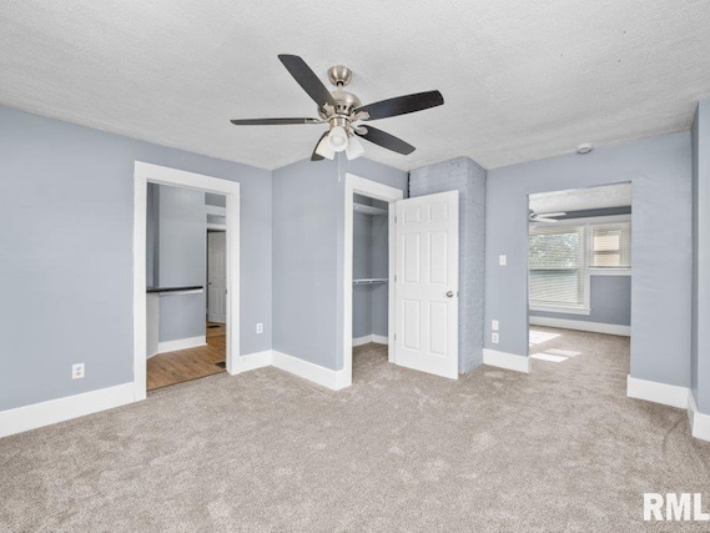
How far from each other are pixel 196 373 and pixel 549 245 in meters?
6.91

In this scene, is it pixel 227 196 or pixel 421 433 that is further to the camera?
pixel 227 196

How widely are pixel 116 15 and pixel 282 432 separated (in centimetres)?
271

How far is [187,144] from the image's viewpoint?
3277mm

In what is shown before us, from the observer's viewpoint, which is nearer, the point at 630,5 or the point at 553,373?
the point at 630,5

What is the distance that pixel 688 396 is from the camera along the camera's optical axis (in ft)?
9.12

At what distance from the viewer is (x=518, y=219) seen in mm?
3899

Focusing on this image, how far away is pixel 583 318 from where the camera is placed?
6.22 metres

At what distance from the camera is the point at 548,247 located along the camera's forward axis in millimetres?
6815

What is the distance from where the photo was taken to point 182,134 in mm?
3029

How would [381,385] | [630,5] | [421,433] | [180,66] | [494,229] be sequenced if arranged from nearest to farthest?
[630,5]
[180,66]
[421,433]
[381,385]
[494,229]

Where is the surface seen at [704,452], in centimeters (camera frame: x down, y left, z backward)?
(128, -240, -216)

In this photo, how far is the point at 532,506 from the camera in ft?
5.57

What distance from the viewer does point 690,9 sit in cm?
149

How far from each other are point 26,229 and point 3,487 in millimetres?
1806

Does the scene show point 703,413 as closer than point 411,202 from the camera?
Yes

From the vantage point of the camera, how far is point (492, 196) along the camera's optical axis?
411 centimetres

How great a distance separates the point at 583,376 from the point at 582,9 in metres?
3.65

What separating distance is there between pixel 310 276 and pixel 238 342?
1180mm

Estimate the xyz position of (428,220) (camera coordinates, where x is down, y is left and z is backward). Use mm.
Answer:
(-550, -879, -3827)

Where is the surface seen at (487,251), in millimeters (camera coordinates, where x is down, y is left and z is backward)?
(-195, -1716, -4151)

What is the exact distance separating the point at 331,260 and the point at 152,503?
7.54ft

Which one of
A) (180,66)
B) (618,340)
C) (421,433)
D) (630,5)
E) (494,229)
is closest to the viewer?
(630,5)
